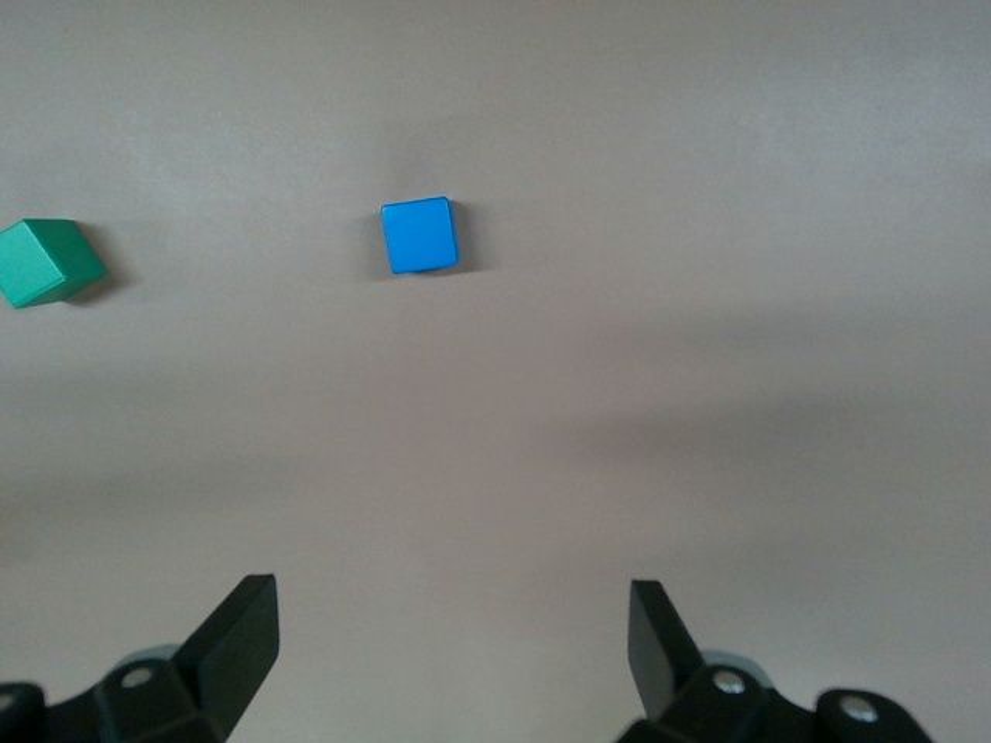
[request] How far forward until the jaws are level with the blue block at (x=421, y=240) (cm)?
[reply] roughly 28.4 centimetres
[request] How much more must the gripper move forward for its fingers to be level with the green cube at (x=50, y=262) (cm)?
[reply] roughly 27.9 centimetres
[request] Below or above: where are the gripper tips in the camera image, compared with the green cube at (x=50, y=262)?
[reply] below
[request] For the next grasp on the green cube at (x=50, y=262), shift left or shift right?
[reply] left
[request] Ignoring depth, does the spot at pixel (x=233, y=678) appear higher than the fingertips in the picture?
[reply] no
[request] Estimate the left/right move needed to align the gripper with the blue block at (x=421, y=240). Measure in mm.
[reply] left by 42 millimetres
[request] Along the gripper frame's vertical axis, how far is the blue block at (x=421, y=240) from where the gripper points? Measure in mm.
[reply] up by 124 millimetres
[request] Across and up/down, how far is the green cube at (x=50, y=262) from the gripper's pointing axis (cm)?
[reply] left by 30.8 centimetres; up by 10.9 centimetres
